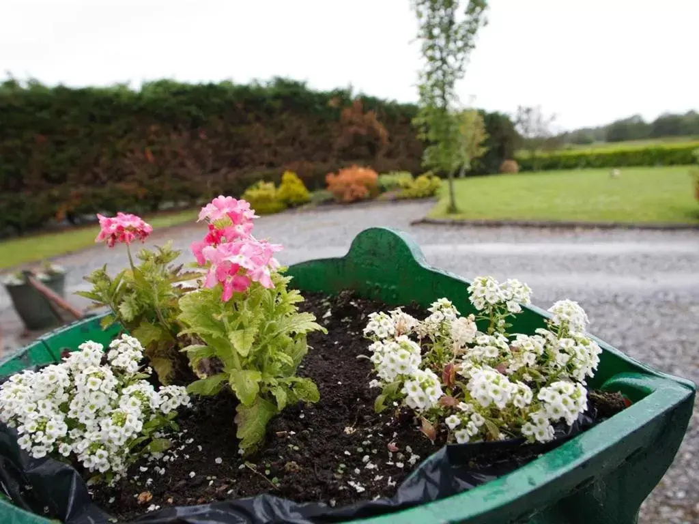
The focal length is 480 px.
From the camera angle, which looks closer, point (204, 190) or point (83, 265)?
point (83, 265)

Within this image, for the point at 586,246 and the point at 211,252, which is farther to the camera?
the point at 586,246

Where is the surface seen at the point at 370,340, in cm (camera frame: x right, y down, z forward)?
(8, 30, 185)

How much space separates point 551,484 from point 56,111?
13.2m

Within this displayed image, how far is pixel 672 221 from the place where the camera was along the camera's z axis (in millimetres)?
7965

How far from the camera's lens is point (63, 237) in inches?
413

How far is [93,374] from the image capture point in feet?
3.91

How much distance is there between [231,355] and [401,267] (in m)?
0.86

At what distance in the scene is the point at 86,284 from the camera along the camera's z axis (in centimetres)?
662

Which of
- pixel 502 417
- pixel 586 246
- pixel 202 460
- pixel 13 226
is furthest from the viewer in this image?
pixel 13 226

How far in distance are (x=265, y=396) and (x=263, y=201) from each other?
11063 mm

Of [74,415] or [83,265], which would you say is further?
[83,265]

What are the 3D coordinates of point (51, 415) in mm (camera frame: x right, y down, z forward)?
(-700, 360, 1136)

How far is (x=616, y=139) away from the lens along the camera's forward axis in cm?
3397

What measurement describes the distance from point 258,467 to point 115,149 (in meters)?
12.6

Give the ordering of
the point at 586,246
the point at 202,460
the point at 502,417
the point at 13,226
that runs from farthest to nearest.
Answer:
the point at 13,226
the point at 586,246
the point at 202,460
the point at 502,417

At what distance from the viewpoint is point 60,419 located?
1145 mm

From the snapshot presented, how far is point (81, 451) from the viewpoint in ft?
3.81

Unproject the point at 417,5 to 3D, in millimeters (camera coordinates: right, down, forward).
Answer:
(1273, -4815, 9055)

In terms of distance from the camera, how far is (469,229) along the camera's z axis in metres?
8.63

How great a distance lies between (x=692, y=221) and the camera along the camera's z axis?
7.88 m

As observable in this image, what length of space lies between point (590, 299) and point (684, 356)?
1346mm

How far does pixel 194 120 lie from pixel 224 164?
55.1 inches
